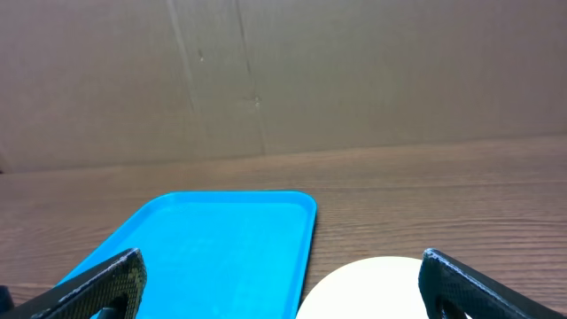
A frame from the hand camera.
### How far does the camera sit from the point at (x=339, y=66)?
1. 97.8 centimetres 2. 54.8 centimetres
2

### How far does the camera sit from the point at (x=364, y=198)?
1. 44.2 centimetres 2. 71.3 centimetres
1

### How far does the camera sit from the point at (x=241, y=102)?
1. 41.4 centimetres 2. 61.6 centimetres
2

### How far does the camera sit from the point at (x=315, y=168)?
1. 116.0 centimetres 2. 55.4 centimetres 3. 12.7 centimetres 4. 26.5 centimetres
2

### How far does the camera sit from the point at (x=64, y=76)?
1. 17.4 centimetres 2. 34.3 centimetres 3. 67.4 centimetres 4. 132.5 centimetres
3

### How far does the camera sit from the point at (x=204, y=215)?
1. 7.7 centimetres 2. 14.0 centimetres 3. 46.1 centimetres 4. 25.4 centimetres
3

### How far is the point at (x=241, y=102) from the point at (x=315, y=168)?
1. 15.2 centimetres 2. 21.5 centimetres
2

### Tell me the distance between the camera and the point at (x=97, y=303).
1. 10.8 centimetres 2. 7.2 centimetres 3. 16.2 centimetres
2

